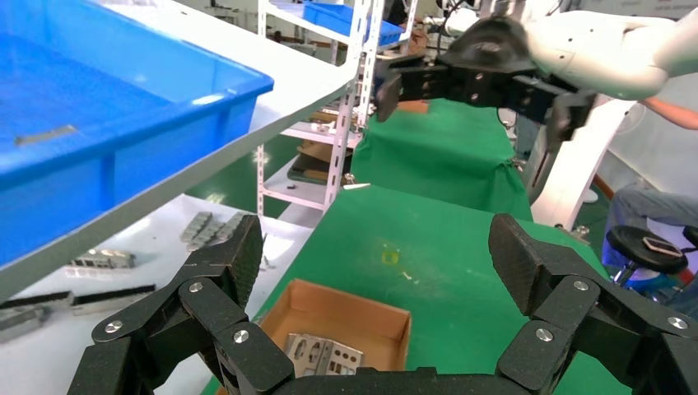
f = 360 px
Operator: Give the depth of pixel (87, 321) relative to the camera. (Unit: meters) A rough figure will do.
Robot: Pixel (87, 321) sits about 0.61 meters away.
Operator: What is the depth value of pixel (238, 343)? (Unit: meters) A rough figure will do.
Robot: Somewhere near 0.08 meters.
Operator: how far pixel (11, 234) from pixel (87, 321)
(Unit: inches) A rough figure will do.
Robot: Approximately 22 inches.
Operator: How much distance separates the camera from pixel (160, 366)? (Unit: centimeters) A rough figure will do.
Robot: The camera is 10 centimeters from pixel (160, 366).
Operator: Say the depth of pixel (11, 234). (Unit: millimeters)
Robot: It's roughly 176 millimeters from the lens.
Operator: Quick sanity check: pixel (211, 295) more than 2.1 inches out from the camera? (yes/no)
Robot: yes
